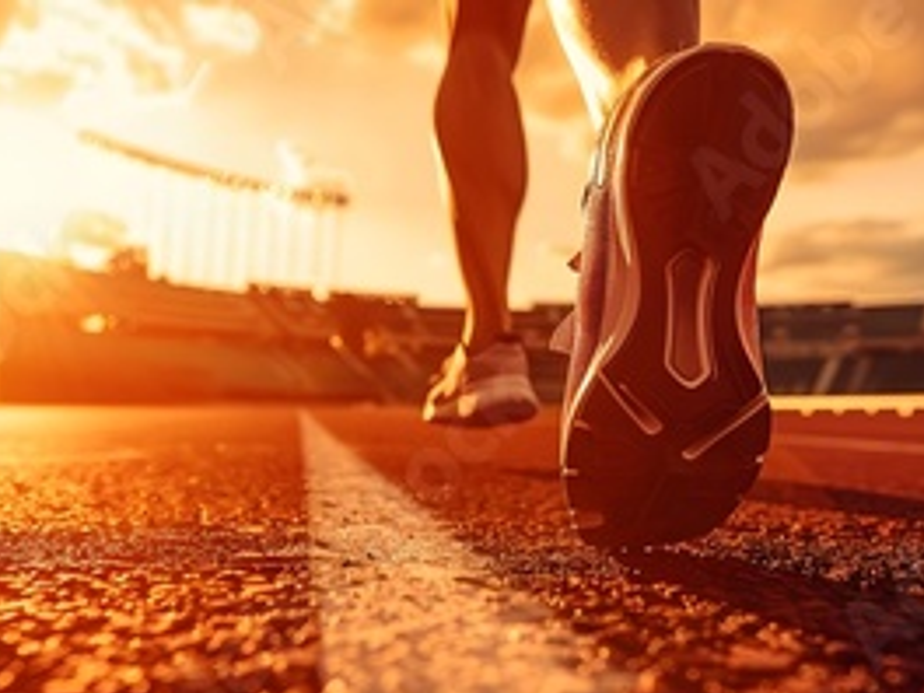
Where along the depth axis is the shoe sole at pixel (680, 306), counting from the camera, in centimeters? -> roughly 66.4 centimeters
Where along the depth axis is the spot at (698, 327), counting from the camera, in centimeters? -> roughly 66.1 centimeters
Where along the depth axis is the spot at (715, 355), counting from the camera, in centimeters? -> roughly 66.1 centimeters
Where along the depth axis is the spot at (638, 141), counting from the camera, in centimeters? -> roughly 67.9 centimeters
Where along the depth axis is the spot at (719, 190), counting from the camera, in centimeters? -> roughly 67.6 centimeters
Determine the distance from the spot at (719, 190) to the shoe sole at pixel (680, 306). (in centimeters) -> roughly 6.7 centimeters
